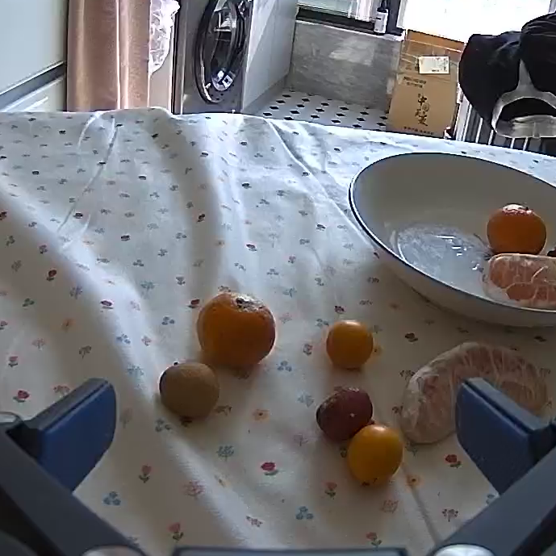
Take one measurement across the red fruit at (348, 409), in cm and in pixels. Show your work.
True size ≈ 2.7 cm
Edge pixels: (322, 431), (367, 394)
Apparent size = √((367 − 322)² + (431 − 394)²) = 58 px
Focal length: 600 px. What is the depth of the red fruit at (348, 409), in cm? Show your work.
Depth = focal length × true size ÷ apparent size = 600 × 2.7 ÷ 58 = 27.9 cm
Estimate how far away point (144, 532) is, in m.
0.215
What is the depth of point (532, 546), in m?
0.061
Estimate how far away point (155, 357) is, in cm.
29.9
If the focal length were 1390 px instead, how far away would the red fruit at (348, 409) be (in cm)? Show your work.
Depth = focal length × true size ÷ apparent size = 1390 × 2.7 ÷ 58 = 64.7 cm
